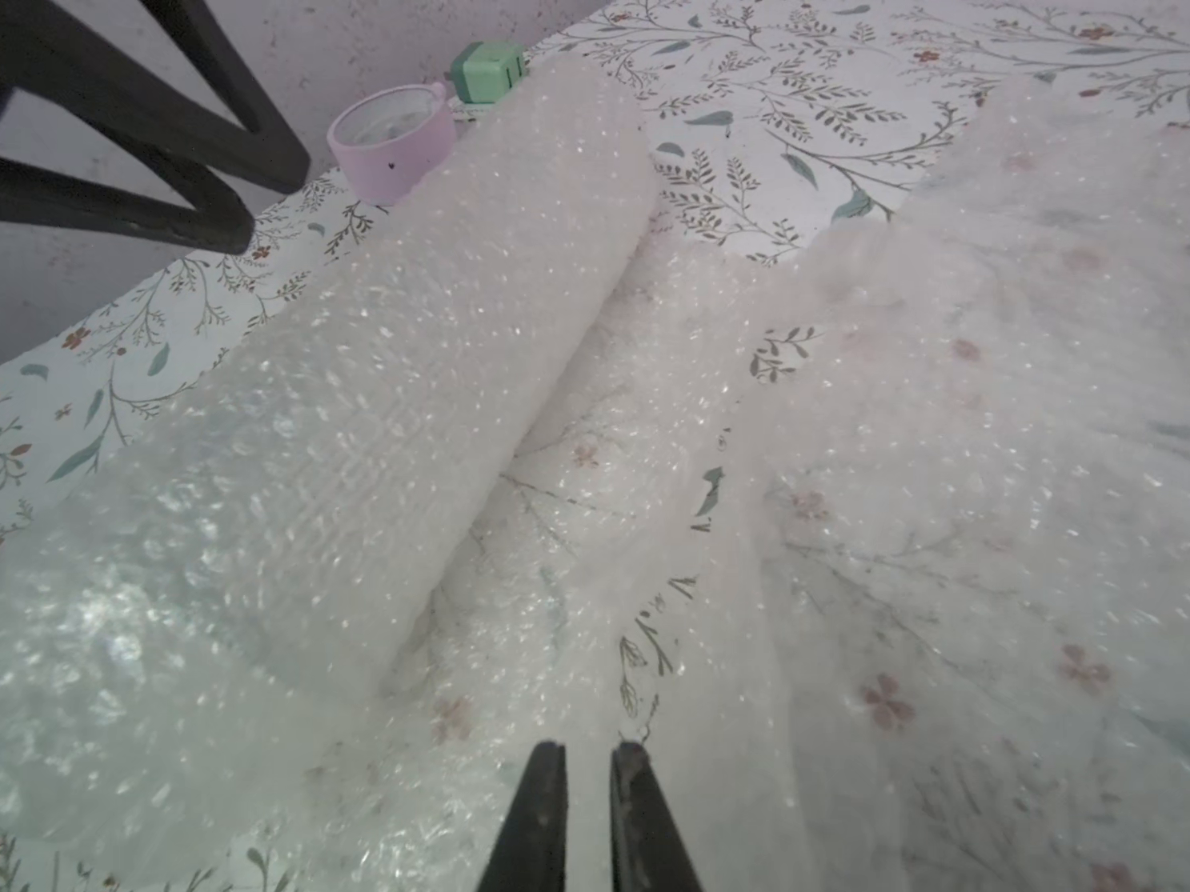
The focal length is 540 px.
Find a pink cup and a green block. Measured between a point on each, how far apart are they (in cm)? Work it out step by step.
Pink cup: at (394, 134), depth: about 36.8 cm
Green block: at (490, 65), depth: about 40.3 cm
Difference across the image: about 9.1 cm
Depth difference = 40.3 - 36.8 = 3.5 cm
Distance = sqrt(difference across the image^2 + depth difference^2) = sqrt(9.1^2 + 3.5^2) = 9.7 cm
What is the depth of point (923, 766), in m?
0.147
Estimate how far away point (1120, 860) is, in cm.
13.0
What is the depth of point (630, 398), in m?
0.236
